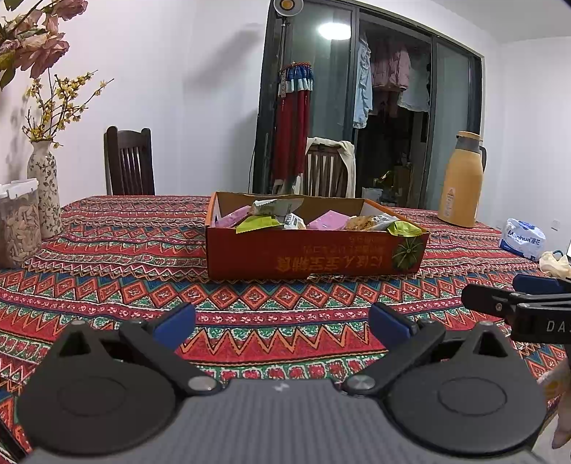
Operator: Now find how far the desk at x=123, y=250 is from the cardboard box at x=316, y=250. Answer in inches. Reply in plain English.
Robot: Around 11.9 inches, point to point.
Operator: Now find how far the spot at pixel x=99, y=199 is from the spot at pixel x=269, y=207. Answer in inches. Reply in plain English.
Robot: Around 24.8 inches, point to point.
Operator: Now find how far the spot at pixel x=204, y=361 is from the spot at pixel x=257, y=226. Answer in inches. Reply in plain English.
Robot: Around 6.5 inches, point to point.
Operator: Now find how far the spot at pixel x=193, y=124 is from the spot at pixel x=64, y=295. Answer in inches. Reply in plain English.
Robot: Around 72.6 inches, point to point.
Operator: depth of the cardboard box at x=316, y=250
Answer in inches. Reply in plain English.
Robot: It's roughly 13.5 inches from the lens.
Operator: Tell me the distance between the camera and the desk at x=123, y=250. Answer in inches. Reply in plain English.
Robot: The camera is 15.1 inches from the desk at x=123, y=250.
Operator: Is the distance from the camera to the spot at pixel x=204, y=361 greater than the distance to the spot at pixel x=99, y=199? Yes or no?
Robot: No.
